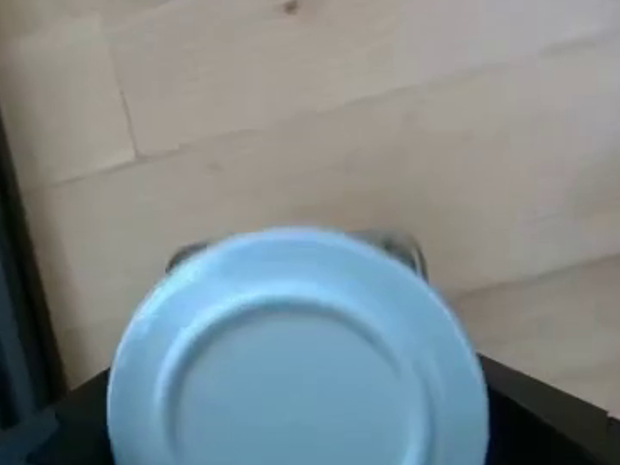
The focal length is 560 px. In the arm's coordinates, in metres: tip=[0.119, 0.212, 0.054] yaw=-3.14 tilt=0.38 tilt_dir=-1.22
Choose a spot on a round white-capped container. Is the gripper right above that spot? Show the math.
Round white-capped container: pixel (297, 422)
Where the gripper would land: (290, 370)
Offset right in the image ≈ 0.003 m
Offset up in the image ≈ 0.001 m
Image right, in the arm's axes = (cos(yaw), sin(yaw)) = (cos(-3.14), sin(-3.14)) = (-1.000, -0.002)
Image up, in the arm's axes = (-sin(yaw), cos(yaw)) = (0.002, -1.000)
Move = offset right · image right + offset up · image up = 0.003 · (-1.000, -0.002) + 0.001 · (0.002, -1.000) = (-0.003, -0.001) m
New position = tip + move = (0.119, 0.212) + (-0.003, -0.001) = (0.116, 0.211) m
Length of the move = √((-0.003)² + (-0.001)²) = 0.003 m
Lined up (within 0.02 m)? 0.003 < 0.02, so yes
